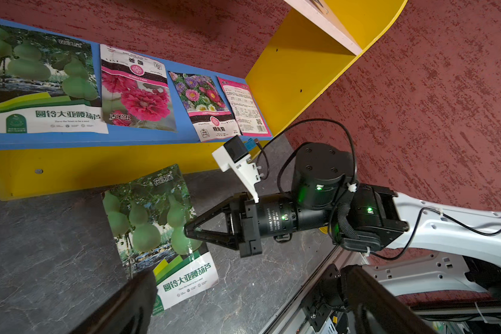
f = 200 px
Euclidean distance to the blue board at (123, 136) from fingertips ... 0.303 meters
